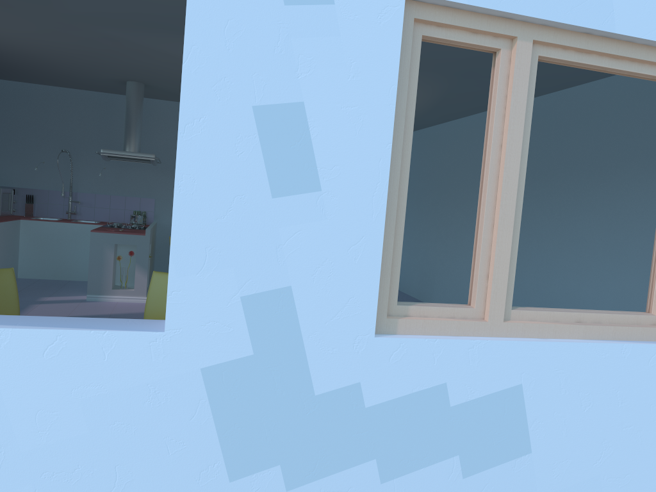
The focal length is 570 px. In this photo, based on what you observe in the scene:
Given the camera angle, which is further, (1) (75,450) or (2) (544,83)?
(2) (544,83)

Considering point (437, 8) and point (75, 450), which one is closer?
point (75, 450)

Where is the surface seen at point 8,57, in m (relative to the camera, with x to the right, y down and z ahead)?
(-3.41, -2.01, 6.07)

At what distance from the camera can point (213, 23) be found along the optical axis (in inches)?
74.4

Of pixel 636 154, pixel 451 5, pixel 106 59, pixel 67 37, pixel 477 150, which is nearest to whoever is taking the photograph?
pixel 451 5

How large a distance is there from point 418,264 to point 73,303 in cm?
464

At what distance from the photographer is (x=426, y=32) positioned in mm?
2166

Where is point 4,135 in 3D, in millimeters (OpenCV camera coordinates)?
(-4239, -1450, 7452)

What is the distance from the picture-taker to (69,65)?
620cm

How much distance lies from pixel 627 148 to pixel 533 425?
9.87 ft

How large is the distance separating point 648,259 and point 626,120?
1.21 m

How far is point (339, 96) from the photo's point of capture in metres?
2.02

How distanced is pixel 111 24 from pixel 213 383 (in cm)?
366

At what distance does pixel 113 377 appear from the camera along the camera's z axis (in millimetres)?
1902

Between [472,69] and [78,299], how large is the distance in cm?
458

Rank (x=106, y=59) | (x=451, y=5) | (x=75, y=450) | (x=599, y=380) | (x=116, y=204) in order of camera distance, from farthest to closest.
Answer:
(x=116, y=204) → (x=106, y=59) → (x=599, y=380) → (x=451, y=5) → (x=75, y=450)

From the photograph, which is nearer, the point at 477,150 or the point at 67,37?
the point at 67,37

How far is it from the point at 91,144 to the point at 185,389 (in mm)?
6643

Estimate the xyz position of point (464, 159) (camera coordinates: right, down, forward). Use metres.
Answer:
(1.69, -1.08, 7.06)

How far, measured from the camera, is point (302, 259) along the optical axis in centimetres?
203

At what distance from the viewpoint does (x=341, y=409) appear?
2119mm

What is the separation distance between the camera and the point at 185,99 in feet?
6.19

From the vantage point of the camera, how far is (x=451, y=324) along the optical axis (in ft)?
7.45
